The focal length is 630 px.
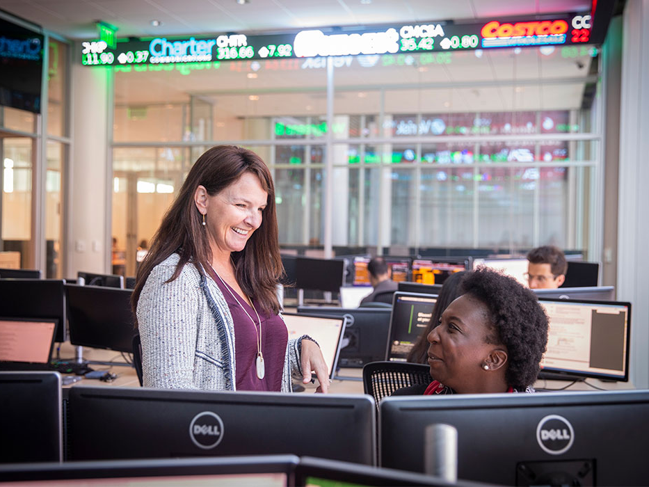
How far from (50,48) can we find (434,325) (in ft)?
24.6

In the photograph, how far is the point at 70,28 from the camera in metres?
7.90

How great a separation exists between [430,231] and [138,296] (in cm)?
726

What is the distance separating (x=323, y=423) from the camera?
3.40 feet

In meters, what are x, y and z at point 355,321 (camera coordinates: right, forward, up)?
(0.18, 3.76, -0.46)

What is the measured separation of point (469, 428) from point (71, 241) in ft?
27.4

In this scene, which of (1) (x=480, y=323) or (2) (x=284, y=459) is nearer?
(2) (x=284, y=459)

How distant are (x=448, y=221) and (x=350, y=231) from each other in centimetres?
133

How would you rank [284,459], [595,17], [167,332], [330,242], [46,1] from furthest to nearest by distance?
[330,242] → [46,1] → [595,17] → [167,332] → [284,459]

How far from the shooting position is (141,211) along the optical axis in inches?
349

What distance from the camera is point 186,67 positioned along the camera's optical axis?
8.66 m

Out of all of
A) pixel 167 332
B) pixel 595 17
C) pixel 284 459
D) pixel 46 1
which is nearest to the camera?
pixel 284 459

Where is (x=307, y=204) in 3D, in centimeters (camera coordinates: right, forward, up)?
(-22, 842, 52)

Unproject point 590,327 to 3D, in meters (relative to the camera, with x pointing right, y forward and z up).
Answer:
(1.35, 3.23, -0.43)

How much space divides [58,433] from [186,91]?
810 centimetres

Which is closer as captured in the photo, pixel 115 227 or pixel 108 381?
pixel 108 381

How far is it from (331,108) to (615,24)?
11.2 ft

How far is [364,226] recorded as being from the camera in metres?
8.53

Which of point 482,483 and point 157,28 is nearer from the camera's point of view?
point 482,483

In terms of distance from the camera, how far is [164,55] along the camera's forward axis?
6494mm

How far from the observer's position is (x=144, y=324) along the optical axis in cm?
143

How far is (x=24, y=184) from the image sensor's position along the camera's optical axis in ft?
25.4

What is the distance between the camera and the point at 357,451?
3.40ft
